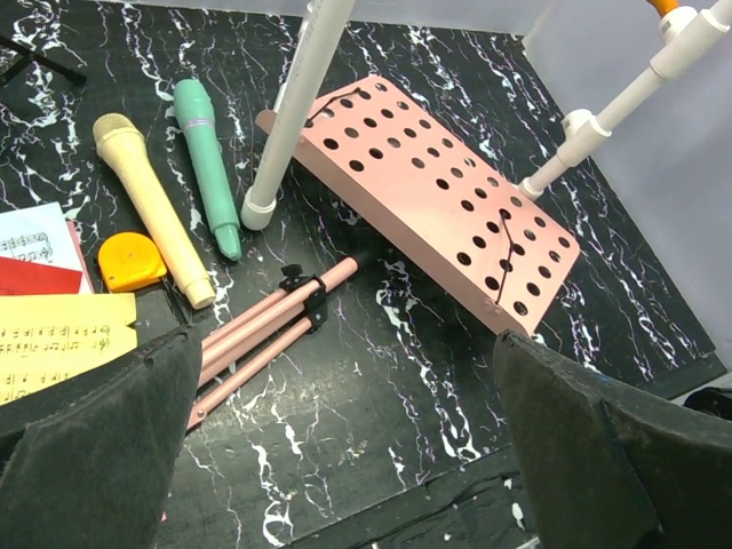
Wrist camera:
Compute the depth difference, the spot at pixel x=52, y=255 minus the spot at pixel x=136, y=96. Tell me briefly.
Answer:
Looks like -14.4 cm.
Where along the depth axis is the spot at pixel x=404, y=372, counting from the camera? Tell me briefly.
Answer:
It's about 55.6 cm away.
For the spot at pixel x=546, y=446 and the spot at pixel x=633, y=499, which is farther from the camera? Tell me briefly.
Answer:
The spot at pixel x=546, y=446.
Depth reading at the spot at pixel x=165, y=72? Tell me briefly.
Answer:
63.1 cm.
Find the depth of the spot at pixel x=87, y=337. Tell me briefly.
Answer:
Close to 44.3 cm.
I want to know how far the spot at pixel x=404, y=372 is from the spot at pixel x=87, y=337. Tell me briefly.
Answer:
It's about 32.3 cm.
